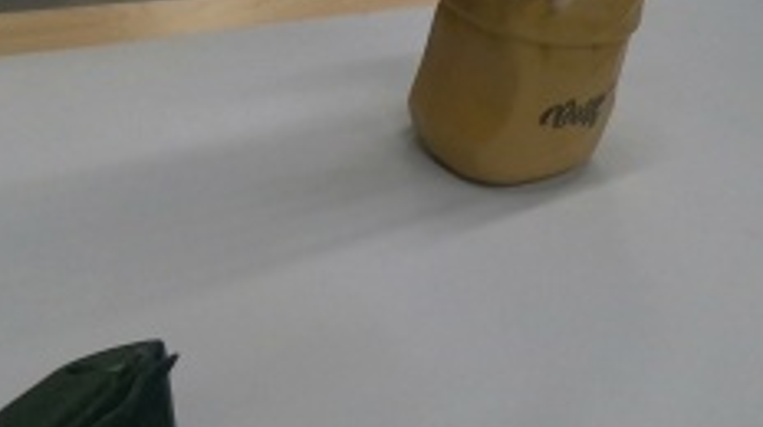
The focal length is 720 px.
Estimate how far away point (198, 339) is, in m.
0.205
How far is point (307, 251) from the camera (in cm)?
24.2
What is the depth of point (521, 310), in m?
0.238
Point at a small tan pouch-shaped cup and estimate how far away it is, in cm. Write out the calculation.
Pixel: (511, 96)
Edge pixels: (427, 33), (614, 85)
Size in pixels = sqrt((614 - 427)^2 + (85 - 33)^2) = 194 px
True size: about 7.6 cm
Depth = focal length * true size / size in pixels = 720 * 7.6 / 194 = 28.2 cm
